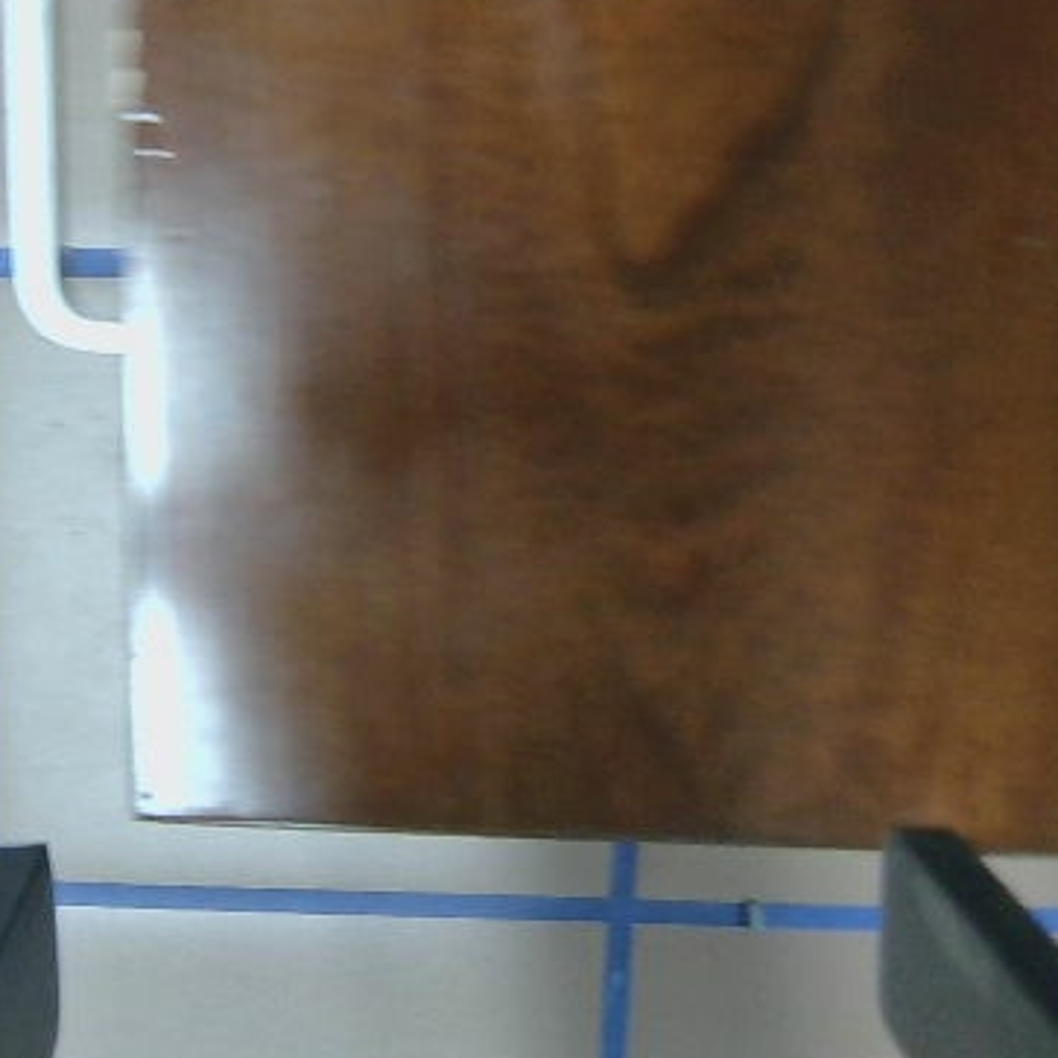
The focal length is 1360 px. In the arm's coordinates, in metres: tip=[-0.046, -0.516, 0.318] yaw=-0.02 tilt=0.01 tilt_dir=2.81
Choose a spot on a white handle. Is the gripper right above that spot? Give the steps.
White handle: pixel (30, 27)
Going straight down, the gripper lands at: (425, 603)
Gap right in the image ≈ -0.127 m
Gap up in the image ≈ 0.147 m
Image right, in the arm's axes = (cos(yaw), sin(yaw)) = (cos(-0.02), sin(-0.02)) = (1.000, -0.020)
Image up, in the arm's axes = (-sin(yaw), cos(yaw)) = (0.020, 1.000)
Move = gap right × image right + gap up × image up = -0.127 × (1.000, -0.020) + 0.147 × (0.020, 1.000) = (-0.124, 0.150) m
New position = tip + move = (-0.046, -0.516) + (-0.124, 0.150) = (-0.170, -0.366) m
Length of the move = √((-0.124)² + 0.150²) = 0.195 m
Lined up (within 0.02 m)? 0.195 ≥ 0.02, so no
